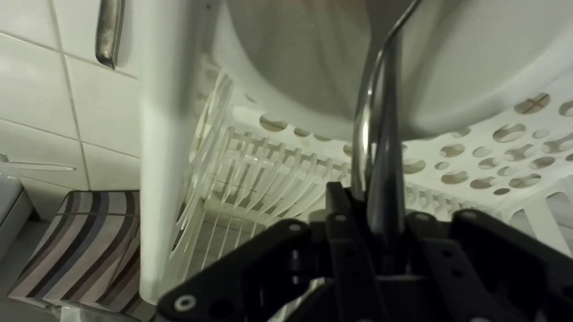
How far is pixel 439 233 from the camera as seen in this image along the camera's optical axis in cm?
11.4

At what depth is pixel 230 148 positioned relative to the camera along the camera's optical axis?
295 mm

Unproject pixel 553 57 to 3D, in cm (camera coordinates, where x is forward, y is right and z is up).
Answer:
(9.6, 7.7, 3.1)

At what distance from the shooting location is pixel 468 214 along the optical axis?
0.406 ft

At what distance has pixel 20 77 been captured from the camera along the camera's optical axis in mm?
275

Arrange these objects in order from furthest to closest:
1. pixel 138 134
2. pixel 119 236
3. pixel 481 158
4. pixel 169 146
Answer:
pixel 119 236 → pixel 138 134 → pixel 481 158 → pixel 169 146

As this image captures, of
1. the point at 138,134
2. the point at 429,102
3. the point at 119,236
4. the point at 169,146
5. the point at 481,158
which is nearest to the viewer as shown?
the point at 429,102

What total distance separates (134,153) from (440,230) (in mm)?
315

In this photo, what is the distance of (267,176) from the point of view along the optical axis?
317 millimetres

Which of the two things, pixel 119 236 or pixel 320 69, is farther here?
pixel 119 236

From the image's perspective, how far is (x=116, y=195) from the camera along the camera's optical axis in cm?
40.0

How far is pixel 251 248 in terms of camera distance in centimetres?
10.7

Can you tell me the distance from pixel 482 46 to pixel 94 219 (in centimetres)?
41.0

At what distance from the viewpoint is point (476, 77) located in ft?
0.36

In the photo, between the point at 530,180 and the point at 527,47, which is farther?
the point at 530,180

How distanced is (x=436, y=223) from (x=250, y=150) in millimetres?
198

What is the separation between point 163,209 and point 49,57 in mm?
171

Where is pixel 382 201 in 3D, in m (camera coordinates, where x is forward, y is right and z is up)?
(0.124, 0.036, -0.014)

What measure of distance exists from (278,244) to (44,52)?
0.846 feet

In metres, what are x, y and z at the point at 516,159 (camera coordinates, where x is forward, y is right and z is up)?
(0.273, 0.189, 0.003)

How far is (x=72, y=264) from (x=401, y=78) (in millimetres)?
381

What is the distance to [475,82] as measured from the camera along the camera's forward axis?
109 mm

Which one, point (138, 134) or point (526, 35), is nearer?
point (526, 35)
